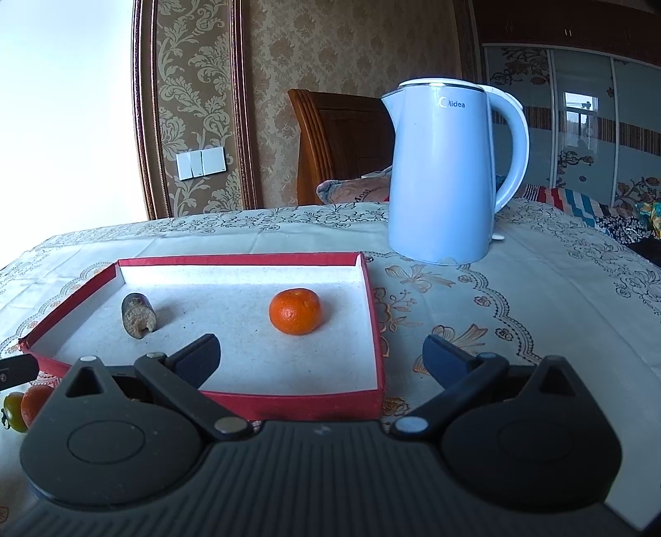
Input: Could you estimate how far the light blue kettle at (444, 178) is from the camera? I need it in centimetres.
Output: 30.9
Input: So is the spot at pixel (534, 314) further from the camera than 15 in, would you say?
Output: No.
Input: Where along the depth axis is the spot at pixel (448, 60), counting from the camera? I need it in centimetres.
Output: 170.8
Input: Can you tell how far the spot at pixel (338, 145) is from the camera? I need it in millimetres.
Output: 1182
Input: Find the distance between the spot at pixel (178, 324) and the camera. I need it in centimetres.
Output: 25.9
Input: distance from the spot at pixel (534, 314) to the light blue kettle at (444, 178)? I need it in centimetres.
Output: 17.2
